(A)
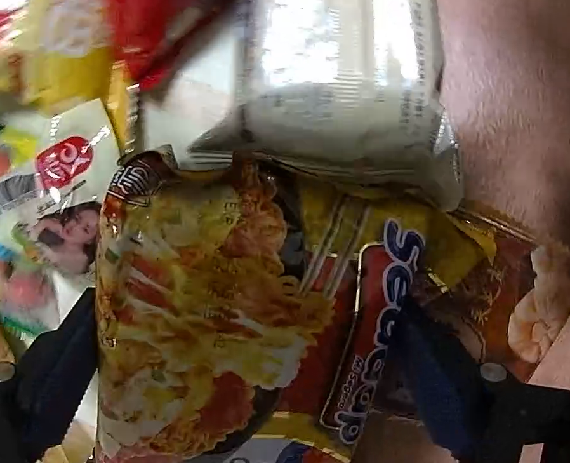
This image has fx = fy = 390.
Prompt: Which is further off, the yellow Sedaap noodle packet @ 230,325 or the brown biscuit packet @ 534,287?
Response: The brown biscuit packet.

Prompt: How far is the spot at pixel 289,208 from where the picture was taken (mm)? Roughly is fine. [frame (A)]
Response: 84 mm.

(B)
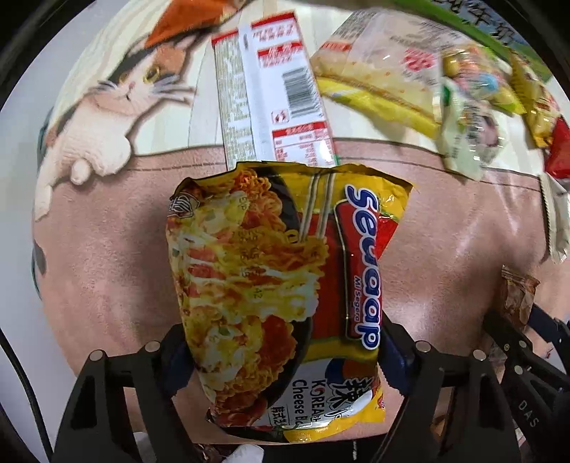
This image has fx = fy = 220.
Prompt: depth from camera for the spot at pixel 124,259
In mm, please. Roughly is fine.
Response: 107 mm.

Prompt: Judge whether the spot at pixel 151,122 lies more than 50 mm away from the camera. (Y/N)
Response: Y.

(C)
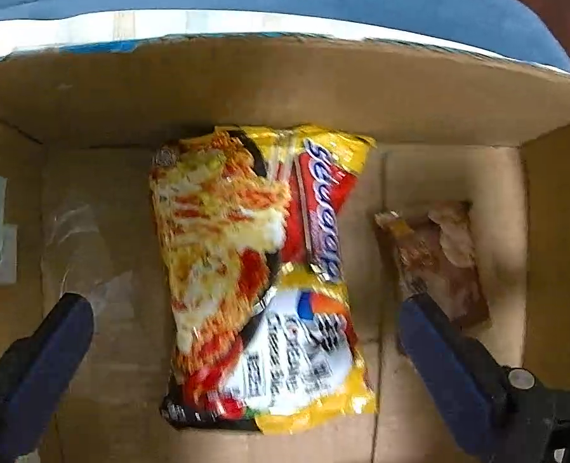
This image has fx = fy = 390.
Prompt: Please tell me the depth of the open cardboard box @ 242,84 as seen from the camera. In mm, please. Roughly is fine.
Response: 136 mm.

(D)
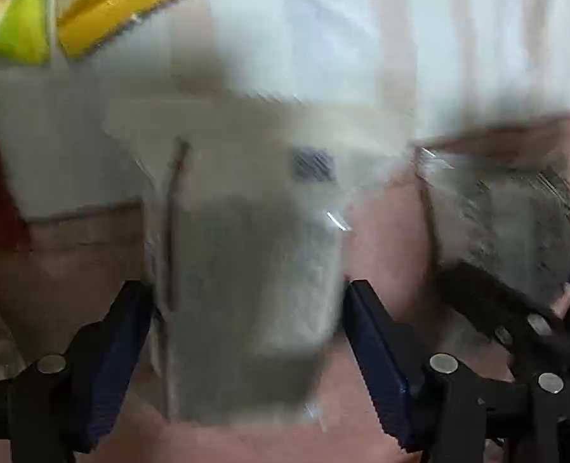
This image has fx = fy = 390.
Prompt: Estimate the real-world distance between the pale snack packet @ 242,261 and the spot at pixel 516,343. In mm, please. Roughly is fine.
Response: 99 mm.

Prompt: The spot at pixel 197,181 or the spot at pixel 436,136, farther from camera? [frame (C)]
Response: The spot at pixel 436,136.

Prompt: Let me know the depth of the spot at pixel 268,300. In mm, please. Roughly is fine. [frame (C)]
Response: 176 mm.

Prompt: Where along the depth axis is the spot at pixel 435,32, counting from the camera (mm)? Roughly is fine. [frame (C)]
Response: 223 mm.

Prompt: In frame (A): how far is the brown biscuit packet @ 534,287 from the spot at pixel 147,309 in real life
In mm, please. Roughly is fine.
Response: 125 mm.

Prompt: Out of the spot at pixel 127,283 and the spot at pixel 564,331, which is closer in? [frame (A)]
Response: The spot at pixel 127,283.

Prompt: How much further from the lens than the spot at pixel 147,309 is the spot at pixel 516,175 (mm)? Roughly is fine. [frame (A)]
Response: 36 mm.

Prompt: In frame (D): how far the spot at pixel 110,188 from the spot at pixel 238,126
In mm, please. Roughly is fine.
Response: 39 mm.

